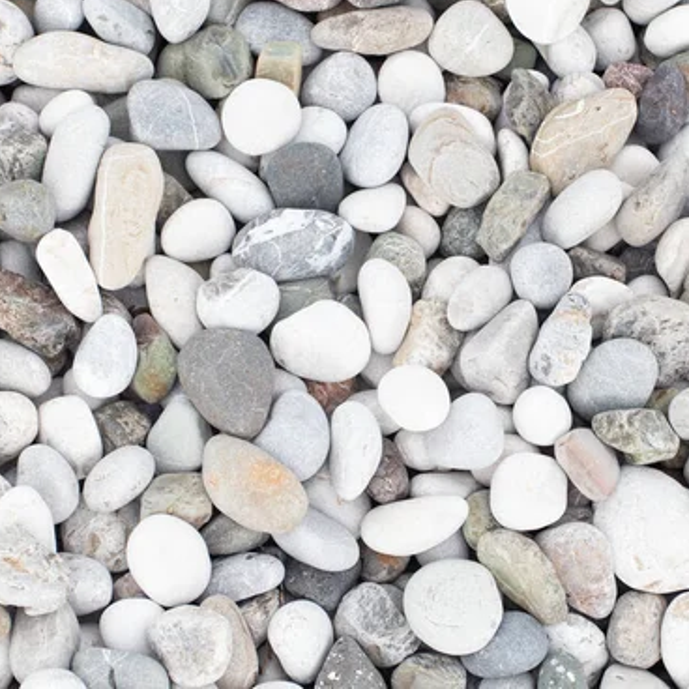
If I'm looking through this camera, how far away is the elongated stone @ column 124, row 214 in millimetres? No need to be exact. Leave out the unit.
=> 676
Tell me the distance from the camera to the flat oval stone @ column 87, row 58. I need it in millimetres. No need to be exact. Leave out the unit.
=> 701
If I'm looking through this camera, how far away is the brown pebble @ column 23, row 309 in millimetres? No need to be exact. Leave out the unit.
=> 655
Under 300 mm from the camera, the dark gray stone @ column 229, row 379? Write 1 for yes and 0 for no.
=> 0
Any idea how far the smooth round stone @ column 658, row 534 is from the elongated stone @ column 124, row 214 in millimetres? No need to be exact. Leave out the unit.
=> 219
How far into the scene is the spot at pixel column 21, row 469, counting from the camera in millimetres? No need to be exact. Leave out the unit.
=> 646
